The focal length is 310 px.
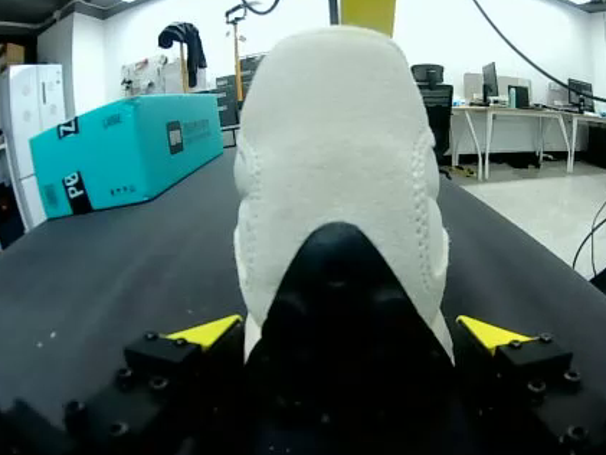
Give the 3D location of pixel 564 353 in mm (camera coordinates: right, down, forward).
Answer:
(67, 35, 52)

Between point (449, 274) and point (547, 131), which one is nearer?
point (449, 274)

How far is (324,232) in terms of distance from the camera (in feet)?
0.22

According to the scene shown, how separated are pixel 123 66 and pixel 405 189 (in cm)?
412.5

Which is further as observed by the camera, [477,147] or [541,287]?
[477,147]

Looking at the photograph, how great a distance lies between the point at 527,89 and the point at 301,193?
3.70 meters

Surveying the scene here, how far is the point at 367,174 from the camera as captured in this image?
0.219 feet

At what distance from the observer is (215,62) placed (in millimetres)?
2837

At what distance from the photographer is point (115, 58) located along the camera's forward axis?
283.1cm

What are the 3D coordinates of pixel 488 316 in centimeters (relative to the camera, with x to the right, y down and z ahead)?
(9.0, 4.5, 12.5)

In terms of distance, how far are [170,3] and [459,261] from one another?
12.796 feet

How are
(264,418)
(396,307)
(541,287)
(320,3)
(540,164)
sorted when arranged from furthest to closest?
(540,164), (320,3), (541,287), (264,418), (396,307)

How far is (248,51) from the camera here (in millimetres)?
2725

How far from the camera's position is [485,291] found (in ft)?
0.47

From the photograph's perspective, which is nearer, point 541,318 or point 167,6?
point 541,318

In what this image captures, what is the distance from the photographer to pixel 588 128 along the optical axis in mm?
2601

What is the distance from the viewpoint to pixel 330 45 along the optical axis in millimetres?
64

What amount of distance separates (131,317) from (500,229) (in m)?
0.27

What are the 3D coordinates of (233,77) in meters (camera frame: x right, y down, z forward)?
(-0.720, -1.457, 2.676)

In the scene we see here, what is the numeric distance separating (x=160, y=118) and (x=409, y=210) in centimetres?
48.4

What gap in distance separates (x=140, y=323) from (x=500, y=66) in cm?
394.8

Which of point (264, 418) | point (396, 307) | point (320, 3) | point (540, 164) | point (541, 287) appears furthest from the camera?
point (540, 164)

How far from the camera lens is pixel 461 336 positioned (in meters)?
0.09
